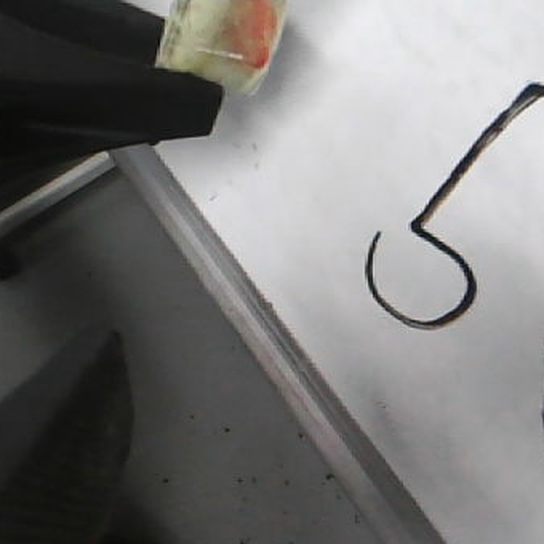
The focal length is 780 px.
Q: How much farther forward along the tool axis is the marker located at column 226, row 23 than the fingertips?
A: 14 centimeters
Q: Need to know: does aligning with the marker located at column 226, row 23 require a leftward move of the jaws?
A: yes
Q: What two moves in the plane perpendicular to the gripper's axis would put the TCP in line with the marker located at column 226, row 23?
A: 3 centimeters to the left / 3 centimeters up
